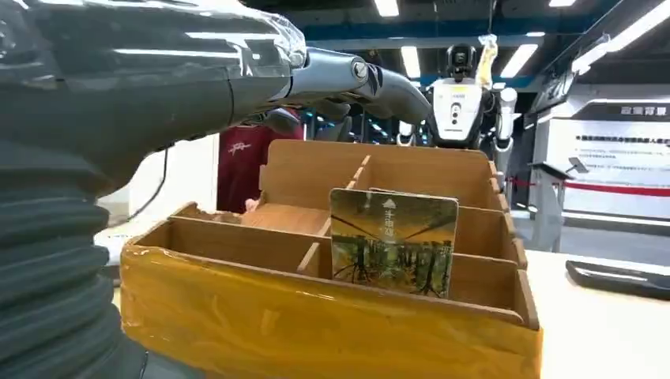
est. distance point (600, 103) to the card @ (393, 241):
646.8 centimeters
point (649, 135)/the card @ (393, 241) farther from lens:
Point (649, 135)
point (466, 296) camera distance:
16.4 centimeters
